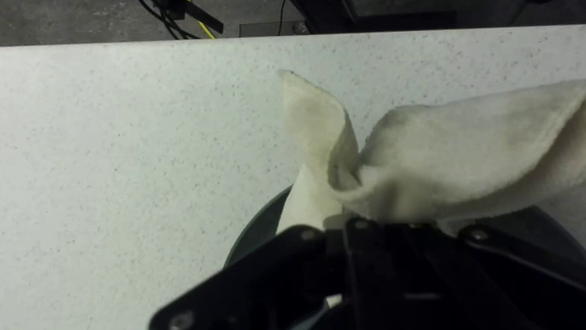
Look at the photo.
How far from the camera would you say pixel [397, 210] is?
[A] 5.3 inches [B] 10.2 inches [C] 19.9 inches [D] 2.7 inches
A
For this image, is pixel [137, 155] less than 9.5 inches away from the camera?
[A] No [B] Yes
A
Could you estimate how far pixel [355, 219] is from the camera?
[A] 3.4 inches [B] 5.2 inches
B
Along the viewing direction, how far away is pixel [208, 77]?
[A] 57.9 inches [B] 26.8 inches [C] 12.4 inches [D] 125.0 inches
C
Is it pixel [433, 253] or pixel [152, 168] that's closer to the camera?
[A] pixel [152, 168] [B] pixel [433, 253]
B
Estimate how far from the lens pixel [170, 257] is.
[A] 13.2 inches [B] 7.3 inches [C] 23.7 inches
A
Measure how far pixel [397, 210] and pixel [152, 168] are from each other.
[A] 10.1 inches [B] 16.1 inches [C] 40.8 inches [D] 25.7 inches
A
